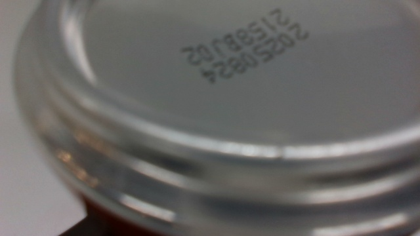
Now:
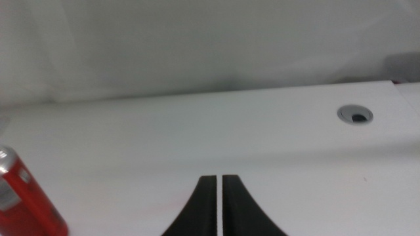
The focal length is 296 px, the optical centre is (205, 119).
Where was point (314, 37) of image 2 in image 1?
out of view
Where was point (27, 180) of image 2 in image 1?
out of view
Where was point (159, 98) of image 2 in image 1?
out of view
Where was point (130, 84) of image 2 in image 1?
out of view
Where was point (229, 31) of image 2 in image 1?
out of view
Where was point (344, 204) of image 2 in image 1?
out of view
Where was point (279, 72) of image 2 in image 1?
out of view
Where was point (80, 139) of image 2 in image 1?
out of view
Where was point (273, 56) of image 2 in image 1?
out of view
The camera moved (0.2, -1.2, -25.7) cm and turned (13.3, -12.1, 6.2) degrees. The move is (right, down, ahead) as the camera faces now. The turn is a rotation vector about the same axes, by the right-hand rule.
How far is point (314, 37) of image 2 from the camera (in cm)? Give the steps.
Match in image 1: out of view, so can't triangulate
Estimated depth ≈ 57.7 cm
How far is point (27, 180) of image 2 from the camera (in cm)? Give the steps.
Match in image 1: out of view, so can't triangulate
Estimated depth ≈ 31.1 cm
